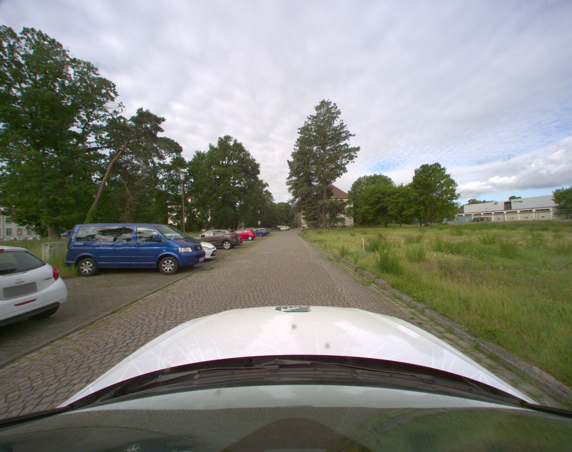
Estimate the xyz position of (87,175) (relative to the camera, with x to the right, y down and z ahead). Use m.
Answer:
(-32.58, -7.78, 34.34)

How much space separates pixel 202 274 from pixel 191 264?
0.71 meters

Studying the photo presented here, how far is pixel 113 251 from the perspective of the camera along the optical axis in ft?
25.9

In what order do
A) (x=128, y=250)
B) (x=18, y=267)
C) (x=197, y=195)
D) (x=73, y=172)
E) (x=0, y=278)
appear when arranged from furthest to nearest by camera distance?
(x=197, y=195)
(x=73, y=172)
(x=128, y=250)
(x=18, y=267)
(x=0, y=278)

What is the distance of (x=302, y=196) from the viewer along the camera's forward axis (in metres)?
47.3

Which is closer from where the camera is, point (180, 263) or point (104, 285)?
point (104, 285)

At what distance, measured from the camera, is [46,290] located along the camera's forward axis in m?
3.80

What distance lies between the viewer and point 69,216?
1156 inches

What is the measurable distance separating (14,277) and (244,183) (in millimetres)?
54056

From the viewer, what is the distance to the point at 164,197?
4113 cm

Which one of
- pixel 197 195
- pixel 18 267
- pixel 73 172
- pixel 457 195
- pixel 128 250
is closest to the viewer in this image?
pixel 18 267

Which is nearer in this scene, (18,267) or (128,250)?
(18,267)

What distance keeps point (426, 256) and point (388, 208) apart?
41975 mm

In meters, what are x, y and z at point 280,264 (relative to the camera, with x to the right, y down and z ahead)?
(-0.38, 1.60, 8.74)

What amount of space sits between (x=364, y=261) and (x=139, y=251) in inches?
331

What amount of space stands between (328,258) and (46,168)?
3838cm

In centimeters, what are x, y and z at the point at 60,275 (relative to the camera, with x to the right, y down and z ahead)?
(-449, 97, 418)

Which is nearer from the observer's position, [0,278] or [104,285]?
[0,278]

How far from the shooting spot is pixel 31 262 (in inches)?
146

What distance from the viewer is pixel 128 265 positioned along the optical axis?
26.0 feet

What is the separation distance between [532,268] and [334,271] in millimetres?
5559

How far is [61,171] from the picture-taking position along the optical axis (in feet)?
92.1

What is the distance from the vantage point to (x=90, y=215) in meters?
29.2
